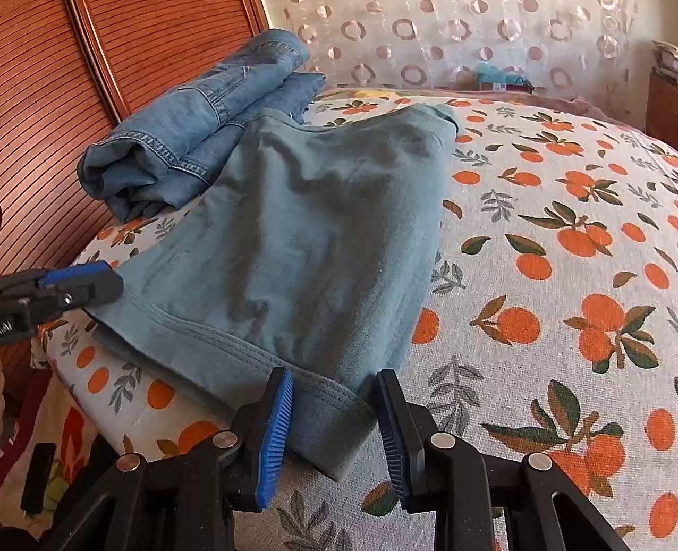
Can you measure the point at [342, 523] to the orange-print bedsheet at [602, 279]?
6.2 in.
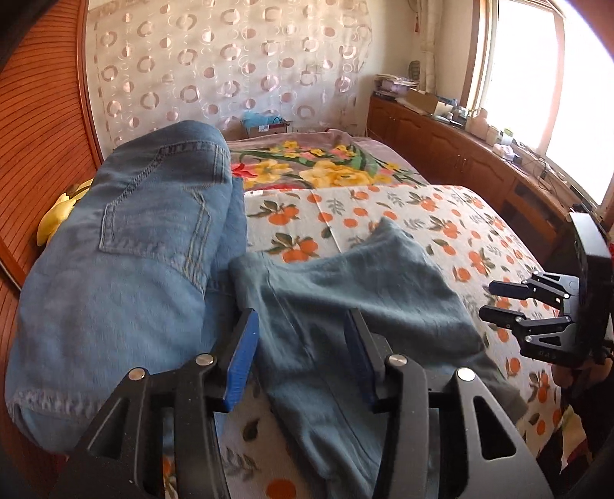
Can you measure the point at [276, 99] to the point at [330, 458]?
73.3 in.
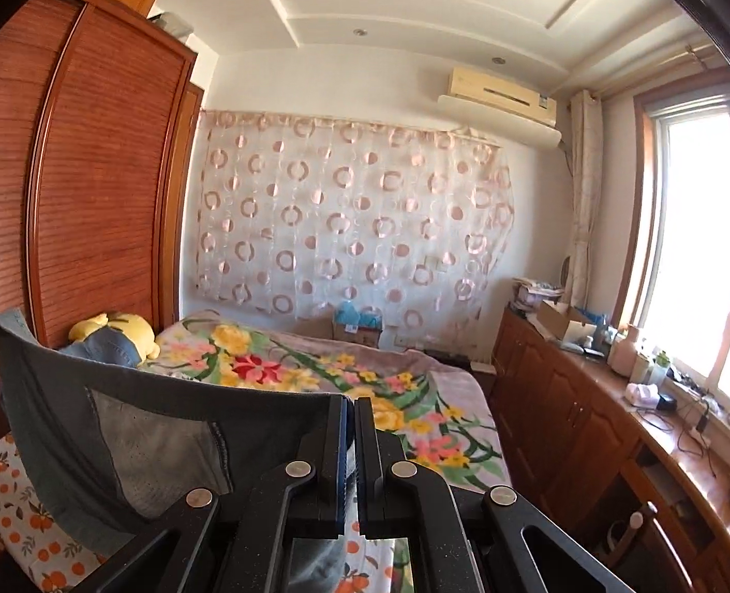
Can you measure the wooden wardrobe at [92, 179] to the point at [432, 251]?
68.0 in.
